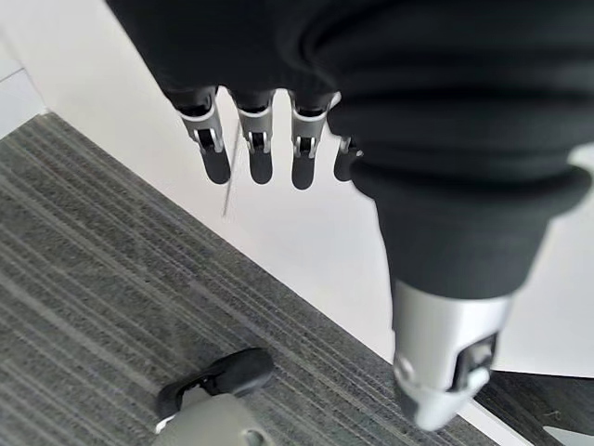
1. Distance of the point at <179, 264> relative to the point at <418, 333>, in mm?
528 mm
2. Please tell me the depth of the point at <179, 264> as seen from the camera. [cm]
53 cm
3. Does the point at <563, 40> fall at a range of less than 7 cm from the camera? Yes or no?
yes
